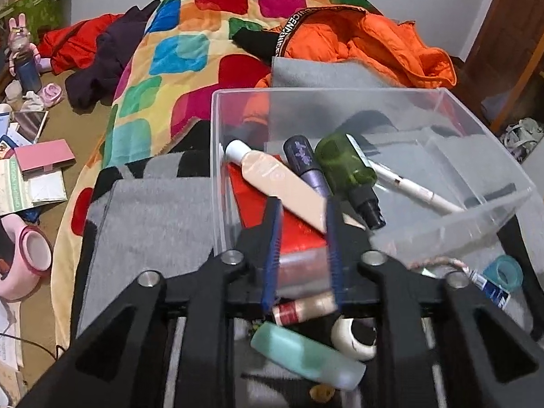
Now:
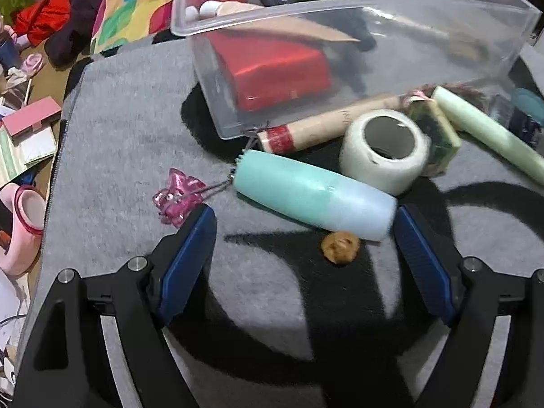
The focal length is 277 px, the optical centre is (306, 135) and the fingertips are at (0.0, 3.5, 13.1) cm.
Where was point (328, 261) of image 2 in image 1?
[313, 400]
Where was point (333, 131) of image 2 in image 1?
[330, 311]
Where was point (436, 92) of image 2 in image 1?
[422, 272]
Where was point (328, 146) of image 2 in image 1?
[323, 318]
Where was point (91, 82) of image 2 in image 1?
[119, 203]
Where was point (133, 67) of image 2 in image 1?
[161, 201]
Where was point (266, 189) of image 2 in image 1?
[275, 353]
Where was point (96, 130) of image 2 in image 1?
[127, 258]
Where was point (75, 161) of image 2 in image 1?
[108, 281]
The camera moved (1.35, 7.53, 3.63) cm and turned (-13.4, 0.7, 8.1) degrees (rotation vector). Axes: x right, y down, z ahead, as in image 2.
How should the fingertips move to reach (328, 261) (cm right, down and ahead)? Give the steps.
Same point in image 1: (313, 400)
Lens distortion: too large to triangulate
Depth ≈ 10.8 cm
Right of the camera ≈ 1.0 cm
Down from the camera ≈ 5.3 cm
Offset = (right, down, depth) − fingertips = (1.0, 5.3, 10.8) − (0.0, 3.5, 13.1) = (1.0, 1.8, -2.3) cm
Between the fingers? maybe
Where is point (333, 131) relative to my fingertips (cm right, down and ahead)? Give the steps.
Same point in image 1: (330, 311)
Lens distortion: too large to triangulate
Depth ≈ 14.2 cm
Right of the camera = (x − centre x) × depth / focal length = (333 − 306) × 14.2 / 277 = 1.4 cm
Down from the camera = (y − centre y) × depth / focal length = (131 − 135) × 14.2 / 277 = -0.2 cm
Offset = (right, down, depth) − fingertips = (1.4, -0.2, 14.2) − (0.0, 3.5, 13.1) = (1.4, -3.7, 1.1) cm
Between the fingers? no
